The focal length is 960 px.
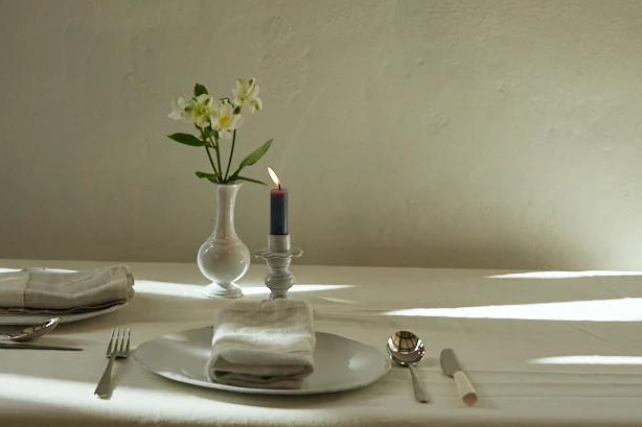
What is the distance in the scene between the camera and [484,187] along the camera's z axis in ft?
6.54

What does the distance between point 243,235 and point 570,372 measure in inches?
35.2

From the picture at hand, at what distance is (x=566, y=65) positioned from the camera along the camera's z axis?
6.41 feet

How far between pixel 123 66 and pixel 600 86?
976 mm

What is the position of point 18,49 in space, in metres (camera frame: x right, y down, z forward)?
(-0.62, -0.33, 1.94)

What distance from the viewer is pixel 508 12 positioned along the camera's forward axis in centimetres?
194

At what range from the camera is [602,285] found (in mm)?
1741

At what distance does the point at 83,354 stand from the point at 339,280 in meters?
0.58

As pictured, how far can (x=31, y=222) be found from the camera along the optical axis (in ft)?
6.59

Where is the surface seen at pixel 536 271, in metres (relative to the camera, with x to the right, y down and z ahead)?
(0.42, 0.11, 1.87)

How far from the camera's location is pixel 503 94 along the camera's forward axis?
196 centimetres

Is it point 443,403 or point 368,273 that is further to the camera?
point 368,273

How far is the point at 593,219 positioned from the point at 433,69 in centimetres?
46

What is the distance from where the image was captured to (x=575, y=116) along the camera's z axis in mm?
1972

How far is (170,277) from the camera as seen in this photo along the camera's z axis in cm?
175

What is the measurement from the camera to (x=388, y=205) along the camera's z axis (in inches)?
78.7

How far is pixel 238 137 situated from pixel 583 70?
0.72 m

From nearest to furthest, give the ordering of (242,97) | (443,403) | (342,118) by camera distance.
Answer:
(443,403), (242,97), (342,118)

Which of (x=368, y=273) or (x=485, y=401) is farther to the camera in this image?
(x=368, y=273)

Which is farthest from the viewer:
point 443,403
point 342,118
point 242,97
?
point 342,118

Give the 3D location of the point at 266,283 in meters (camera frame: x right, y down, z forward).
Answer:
(-0.09, 0.11, 1.54)

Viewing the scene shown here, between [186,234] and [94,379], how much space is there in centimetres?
81

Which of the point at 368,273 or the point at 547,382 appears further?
the point at 368,273
